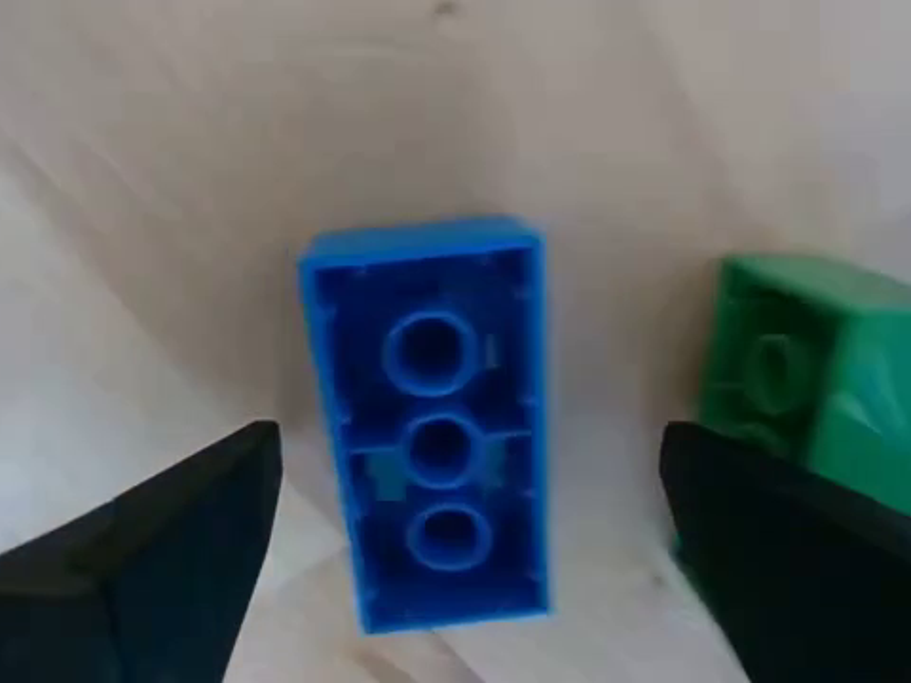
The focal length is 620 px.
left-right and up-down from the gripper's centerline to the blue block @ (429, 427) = 9 mm to the left / 8 mm up.
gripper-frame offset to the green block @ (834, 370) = 44 mm to the right / 24 mm up / 22 mm back.
